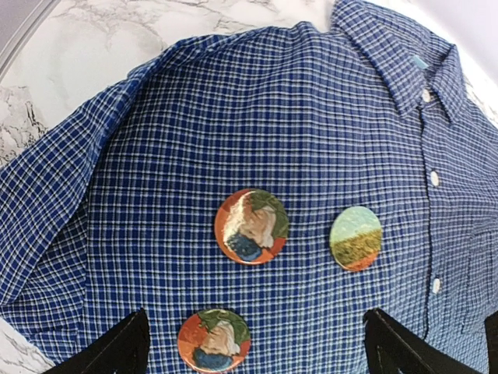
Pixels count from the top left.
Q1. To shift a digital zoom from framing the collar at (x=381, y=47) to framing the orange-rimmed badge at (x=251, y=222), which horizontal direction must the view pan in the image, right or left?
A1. left

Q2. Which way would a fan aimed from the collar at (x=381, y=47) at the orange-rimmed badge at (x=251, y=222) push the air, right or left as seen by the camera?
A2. left

